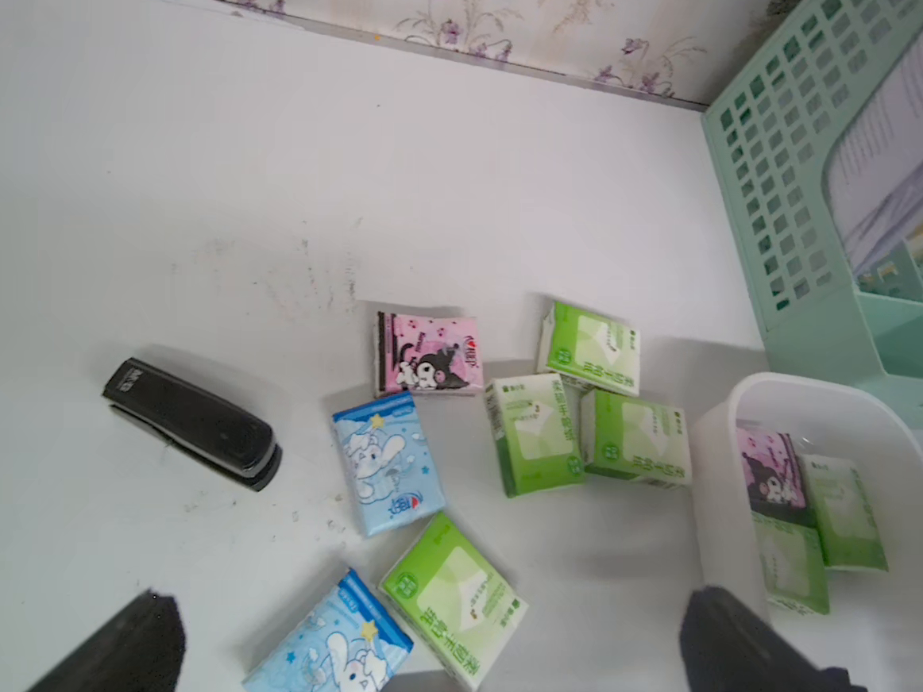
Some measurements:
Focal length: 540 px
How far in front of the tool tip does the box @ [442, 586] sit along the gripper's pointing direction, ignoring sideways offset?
Along the tool axis, the box @ [442, 586] sits beyond the tool tip by 146 millimeters.
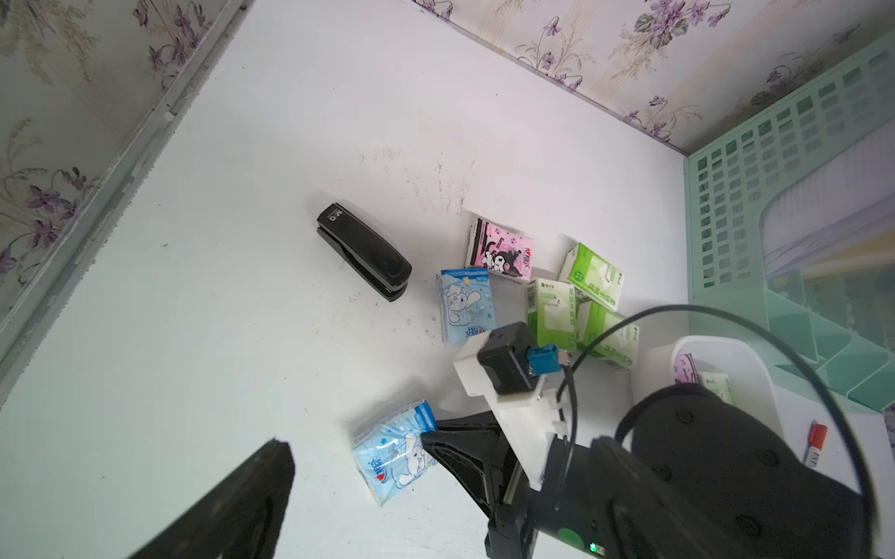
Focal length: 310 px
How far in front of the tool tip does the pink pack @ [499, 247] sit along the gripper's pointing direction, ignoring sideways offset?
Along the tool axis, the pink pack @ [499, 247] sits beyond the tool tip by 266 millimeters.
